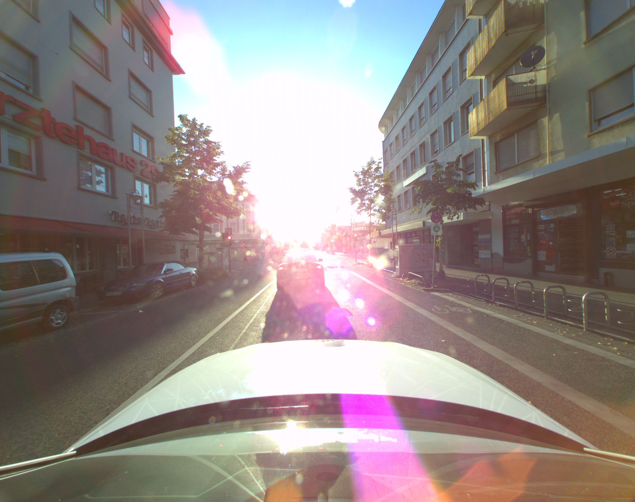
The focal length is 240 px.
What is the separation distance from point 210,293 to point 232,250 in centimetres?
3703

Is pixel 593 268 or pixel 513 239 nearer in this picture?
pixel 593 268

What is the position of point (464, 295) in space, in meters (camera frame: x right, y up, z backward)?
(4.45, -1.41, -7.43)

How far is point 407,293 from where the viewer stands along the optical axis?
8079 mm

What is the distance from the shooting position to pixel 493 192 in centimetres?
1040

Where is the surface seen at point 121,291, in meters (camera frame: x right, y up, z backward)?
(-6.68, -1.38, -7.92)

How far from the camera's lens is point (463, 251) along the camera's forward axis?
16373mm

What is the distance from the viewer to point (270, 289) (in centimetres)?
954

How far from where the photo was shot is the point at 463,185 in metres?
8.84

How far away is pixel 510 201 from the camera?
1126cm

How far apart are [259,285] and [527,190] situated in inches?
486

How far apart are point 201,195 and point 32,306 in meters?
9.45

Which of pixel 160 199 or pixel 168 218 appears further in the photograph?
pixel 160 199

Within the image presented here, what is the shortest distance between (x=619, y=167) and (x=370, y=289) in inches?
333

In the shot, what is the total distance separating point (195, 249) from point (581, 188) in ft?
150

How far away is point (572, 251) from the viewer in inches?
406

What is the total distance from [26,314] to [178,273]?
541 cm

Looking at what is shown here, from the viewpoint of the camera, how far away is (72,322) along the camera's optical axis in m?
5.85

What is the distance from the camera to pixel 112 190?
12642 mm

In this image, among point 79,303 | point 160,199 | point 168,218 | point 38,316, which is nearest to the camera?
point 38,316

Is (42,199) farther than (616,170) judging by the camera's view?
Yes

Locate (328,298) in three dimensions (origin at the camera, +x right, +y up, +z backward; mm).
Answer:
(197, -1494, -7421)

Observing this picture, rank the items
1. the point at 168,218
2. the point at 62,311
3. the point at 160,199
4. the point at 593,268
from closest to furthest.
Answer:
the point at 62,311, the point at 593,268, the point at 168,218, the point at 160,199
